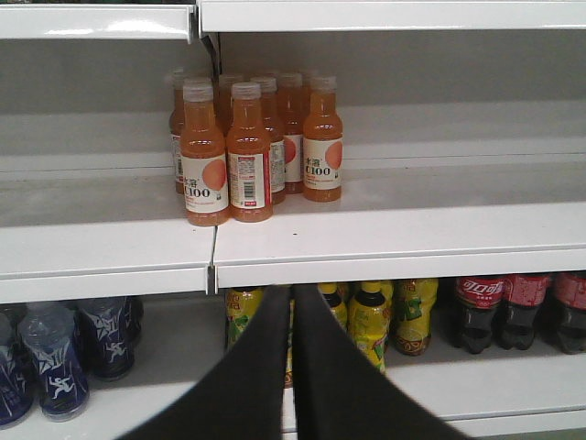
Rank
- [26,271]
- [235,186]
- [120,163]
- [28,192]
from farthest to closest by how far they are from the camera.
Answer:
[120,163], [28,192], [235,186], [26,271]

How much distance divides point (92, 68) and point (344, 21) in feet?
1.672

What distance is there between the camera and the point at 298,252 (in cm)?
59.0

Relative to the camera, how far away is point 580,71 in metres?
0.860

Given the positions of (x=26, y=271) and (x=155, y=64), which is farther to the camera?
(x=155, y=64)

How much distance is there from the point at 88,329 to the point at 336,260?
43.7 cm

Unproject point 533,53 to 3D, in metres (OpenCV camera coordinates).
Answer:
(0.444, -0.279, 0.838)

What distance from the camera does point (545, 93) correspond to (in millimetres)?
873

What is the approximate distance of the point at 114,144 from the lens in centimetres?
83.1

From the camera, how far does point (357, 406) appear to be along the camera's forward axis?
6.6 cm

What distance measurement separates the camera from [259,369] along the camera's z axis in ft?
0.252

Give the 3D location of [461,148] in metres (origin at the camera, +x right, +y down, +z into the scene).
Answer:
(0.337, -0.112, 0.900)

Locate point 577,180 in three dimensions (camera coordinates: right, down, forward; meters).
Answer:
(0.523, -0.046, 0.835)

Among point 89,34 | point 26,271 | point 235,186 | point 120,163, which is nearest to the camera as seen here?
point 89,34

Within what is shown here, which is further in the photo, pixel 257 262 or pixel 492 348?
pixel 492 348

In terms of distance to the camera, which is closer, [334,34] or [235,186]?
[235,186]

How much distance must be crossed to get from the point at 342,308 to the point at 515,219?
292mm

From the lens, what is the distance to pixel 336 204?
731 mm

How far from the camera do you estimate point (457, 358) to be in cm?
82.5

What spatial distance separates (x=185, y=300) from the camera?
0.985 m

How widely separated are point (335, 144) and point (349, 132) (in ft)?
0.564

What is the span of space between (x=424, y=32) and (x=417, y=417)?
0.833 metres

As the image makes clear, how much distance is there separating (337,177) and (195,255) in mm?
274
